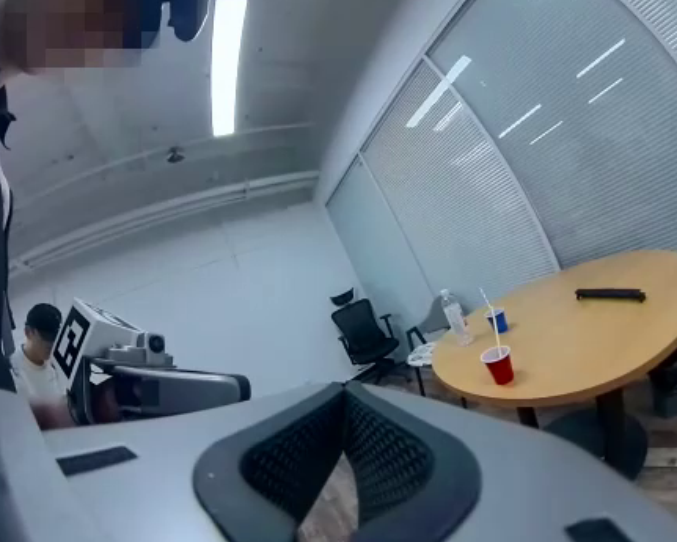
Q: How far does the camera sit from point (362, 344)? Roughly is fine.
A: Its depth is about 2.9 meters.
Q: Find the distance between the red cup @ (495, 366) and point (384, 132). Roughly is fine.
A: roughly 2.1 meters
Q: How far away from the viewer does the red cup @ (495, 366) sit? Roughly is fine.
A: Its depth is about 0.5 meters.
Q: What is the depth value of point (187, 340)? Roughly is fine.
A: It's about 2.6 meters away.
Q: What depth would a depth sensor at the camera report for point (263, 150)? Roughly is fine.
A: Point (263, 150) sits about 3.1 meters away.
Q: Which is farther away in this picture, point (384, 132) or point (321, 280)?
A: Probably point (321, 280).
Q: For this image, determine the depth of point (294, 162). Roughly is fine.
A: Close to 3.4 meters.
